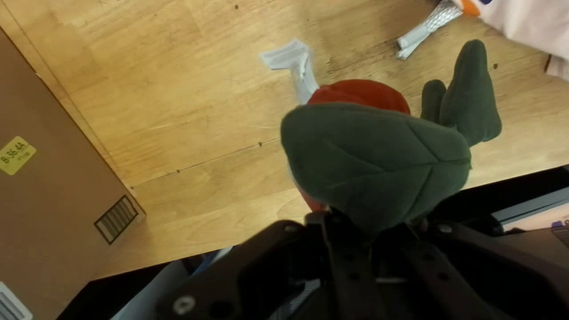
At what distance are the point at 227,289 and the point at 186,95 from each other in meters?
0.38

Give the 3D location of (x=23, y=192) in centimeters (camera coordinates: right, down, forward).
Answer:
(-29.3, 3.4, 36.5)

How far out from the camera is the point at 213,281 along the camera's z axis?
9.2 cm

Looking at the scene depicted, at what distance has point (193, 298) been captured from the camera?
0.09 meters

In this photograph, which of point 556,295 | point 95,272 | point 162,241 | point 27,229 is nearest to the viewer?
point 556,295

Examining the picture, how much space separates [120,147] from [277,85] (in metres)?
0.25

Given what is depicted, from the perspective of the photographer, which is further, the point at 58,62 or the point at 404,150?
the point at 58,62

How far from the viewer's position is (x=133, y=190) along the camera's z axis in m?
0.51

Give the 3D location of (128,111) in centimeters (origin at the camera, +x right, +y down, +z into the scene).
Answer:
(-21.7, -7.0, 45.1)

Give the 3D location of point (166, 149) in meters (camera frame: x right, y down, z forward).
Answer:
(-0.171, -0.019, 0.470)

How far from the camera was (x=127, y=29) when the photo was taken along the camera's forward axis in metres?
0.40

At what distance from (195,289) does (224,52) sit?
1.159ft

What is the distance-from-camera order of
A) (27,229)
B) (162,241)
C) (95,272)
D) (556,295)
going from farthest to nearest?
(162,241) > (95,272) > (27,229) > (556,295)

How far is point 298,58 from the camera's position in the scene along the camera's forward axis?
38.4 cm

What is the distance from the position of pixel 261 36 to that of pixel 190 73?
0.10 metres

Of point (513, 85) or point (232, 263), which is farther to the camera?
point (513, 85)

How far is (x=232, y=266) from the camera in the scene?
99 mm

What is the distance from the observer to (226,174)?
1.565 feet

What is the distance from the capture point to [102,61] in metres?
0.42

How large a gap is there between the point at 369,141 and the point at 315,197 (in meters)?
0.03

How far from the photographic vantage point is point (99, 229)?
1.439ft

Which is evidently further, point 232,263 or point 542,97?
point 542,97

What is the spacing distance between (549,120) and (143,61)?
49.7cm
